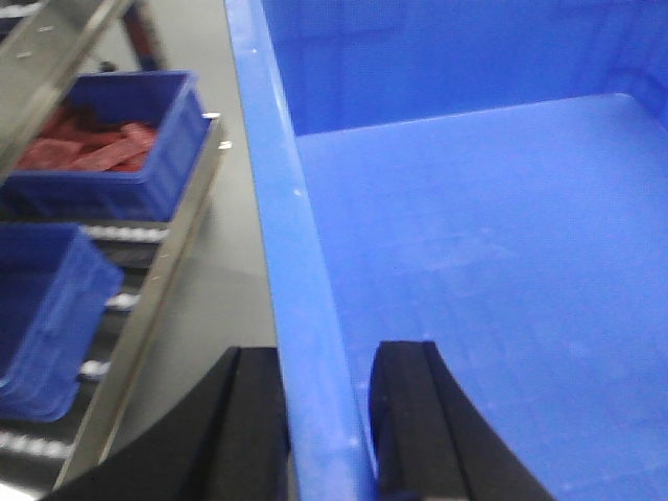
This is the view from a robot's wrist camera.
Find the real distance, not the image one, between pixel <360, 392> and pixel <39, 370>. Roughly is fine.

roughly 740mm

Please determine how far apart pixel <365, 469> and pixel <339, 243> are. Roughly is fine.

roughly 230mm

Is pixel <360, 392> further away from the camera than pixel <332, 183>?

no

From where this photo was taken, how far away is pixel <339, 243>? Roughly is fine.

roughly 341mm

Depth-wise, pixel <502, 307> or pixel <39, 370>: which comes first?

pixel <502, 307>

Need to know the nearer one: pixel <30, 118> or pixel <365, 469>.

pixel <365, 469>

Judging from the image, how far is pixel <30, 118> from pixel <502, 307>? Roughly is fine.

roughly 604mm

